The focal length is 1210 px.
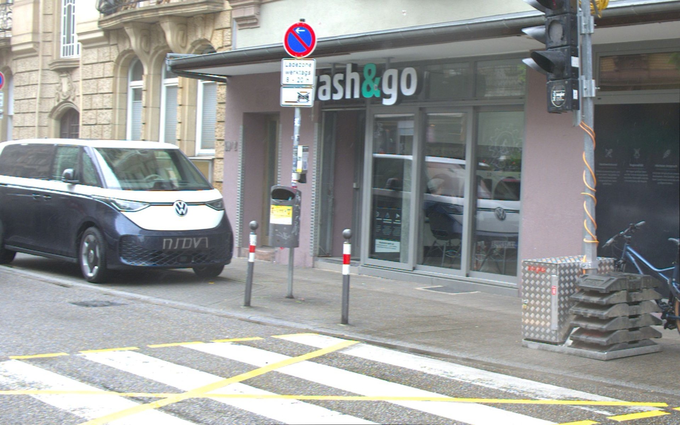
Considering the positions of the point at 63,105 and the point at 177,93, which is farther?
the point at 63,105

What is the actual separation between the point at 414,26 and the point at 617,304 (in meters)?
7.37

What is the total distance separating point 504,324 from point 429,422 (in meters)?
4.95

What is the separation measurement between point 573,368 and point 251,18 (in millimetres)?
11276

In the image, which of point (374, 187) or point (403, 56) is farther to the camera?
point (374, 187)

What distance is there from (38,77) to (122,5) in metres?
5.41

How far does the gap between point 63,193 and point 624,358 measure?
919 centimetres

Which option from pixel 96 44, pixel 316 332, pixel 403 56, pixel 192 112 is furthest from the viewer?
pixel 96 44

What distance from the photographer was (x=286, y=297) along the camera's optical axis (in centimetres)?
1456

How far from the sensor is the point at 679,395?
9.04m

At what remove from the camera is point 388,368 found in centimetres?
980

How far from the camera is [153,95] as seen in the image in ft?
75.8

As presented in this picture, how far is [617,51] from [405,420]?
277 inches

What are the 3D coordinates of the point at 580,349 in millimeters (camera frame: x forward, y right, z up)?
(10461, 2095, -1210)

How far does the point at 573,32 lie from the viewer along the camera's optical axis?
34.1 ft

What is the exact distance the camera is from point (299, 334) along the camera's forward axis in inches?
460

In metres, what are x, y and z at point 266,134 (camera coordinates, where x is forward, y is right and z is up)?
(20.06, -1.17, 1.22)

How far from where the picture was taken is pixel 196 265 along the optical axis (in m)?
16.0

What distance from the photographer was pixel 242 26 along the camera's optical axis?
20.6m

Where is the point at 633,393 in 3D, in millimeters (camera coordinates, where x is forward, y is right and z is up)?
(9072, 2211, -1377)

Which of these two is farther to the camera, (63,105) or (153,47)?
(63,105)

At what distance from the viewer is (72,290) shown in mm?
15013

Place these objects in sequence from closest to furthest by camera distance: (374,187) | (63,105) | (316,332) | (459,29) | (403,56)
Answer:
(316,332) < (459,29) < (403,56) < (374,187) < (63,105)
